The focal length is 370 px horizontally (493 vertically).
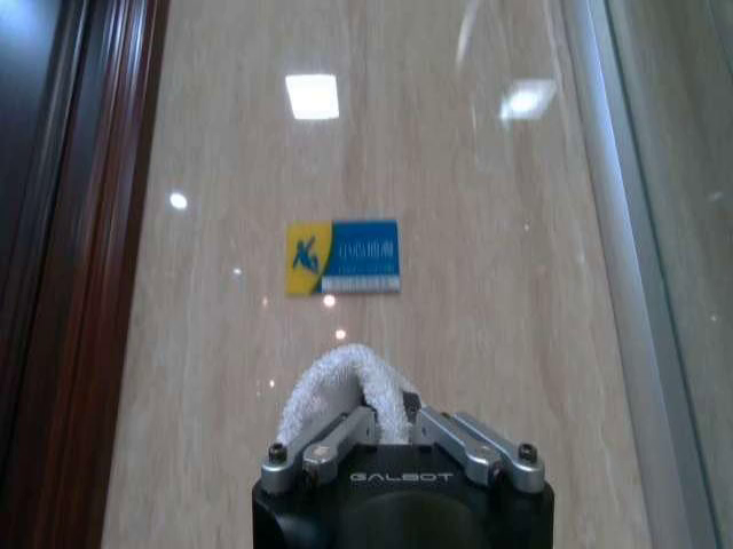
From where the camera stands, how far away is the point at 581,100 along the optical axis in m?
0.463

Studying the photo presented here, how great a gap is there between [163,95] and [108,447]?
1.016 feet

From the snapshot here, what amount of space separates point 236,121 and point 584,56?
441mm

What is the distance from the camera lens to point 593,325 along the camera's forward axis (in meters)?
0.399

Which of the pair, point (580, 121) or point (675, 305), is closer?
point (675, 305)

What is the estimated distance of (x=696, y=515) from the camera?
33.4cm

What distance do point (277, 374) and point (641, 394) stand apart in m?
0.369

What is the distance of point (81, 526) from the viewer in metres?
0.323

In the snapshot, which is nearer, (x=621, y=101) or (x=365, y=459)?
(x=365, y=459)

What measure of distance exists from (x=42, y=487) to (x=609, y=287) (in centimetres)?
58.4

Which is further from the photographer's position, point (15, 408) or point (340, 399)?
point (15, 408)

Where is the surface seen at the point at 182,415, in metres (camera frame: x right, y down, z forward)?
(-0.190, 0.101, 0.369)

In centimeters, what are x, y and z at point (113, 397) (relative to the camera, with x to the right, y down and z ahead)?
(-25.1, 8.5, 35.8)

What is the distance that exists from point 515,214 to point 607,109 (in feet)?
0.496

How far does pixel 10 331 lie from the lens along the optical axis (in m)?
0.338

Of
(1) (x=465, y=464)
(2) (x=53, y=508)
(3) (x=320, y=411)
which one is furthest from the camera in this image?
(2) (x=53, y=508)

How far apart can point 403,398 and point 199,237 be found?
320mm

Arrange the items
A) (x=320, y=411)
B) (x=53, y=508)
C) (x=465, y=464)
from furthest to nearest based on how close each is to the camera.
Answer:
(x=53, y=508) → (x=320, y=411) → (x=465, y=464)

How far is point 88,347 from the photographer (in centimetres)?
36.6

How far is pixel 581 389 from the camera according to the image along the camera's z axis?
15.04 inches

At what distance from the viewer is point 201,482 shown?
0.354m

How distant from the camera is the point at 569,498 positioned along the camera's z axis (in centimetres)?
35.6

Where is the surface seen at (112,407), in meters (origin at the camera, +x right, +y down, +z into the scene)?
(-0.251, 0.092, 0.355)
